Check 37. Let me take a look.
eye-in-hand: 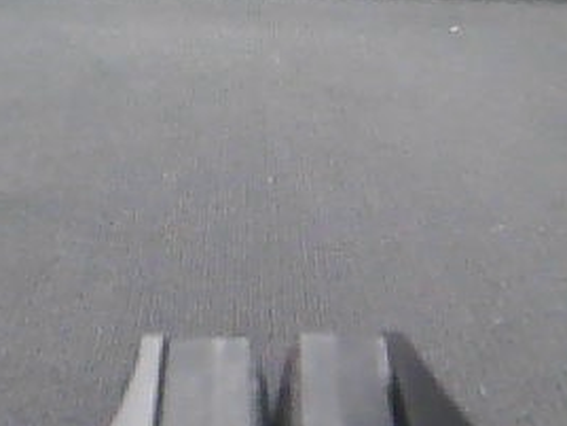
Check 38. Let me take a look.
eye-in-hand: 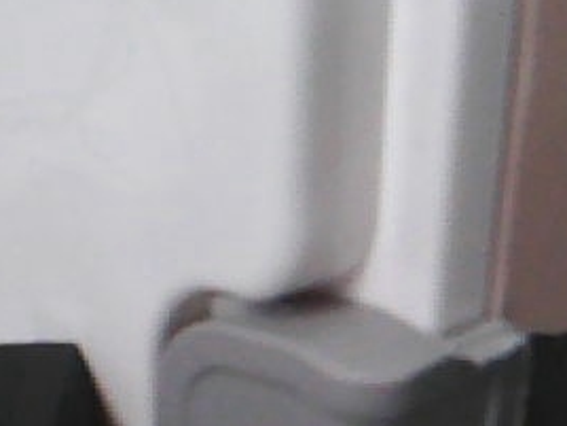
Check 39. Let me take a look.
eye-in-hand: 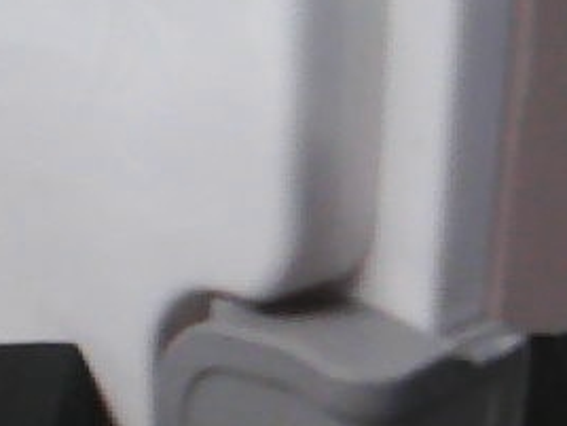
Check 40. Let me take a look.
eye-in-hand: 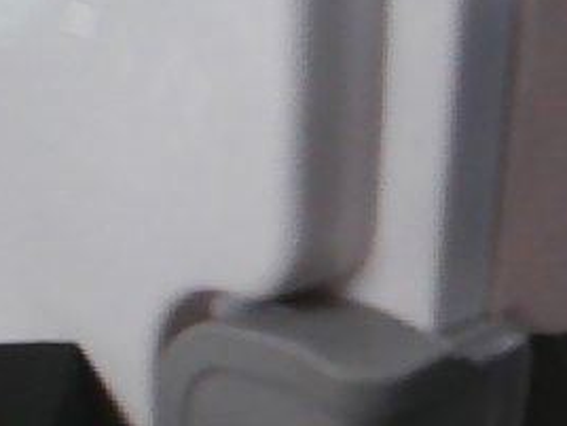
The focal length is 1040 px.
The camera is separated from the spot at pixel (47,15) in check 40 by eleven centimetres.
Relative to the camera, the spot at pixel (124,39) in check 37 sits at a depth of seventy-six centimetres.
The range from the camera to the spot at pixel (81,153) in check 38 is ten centimetres.
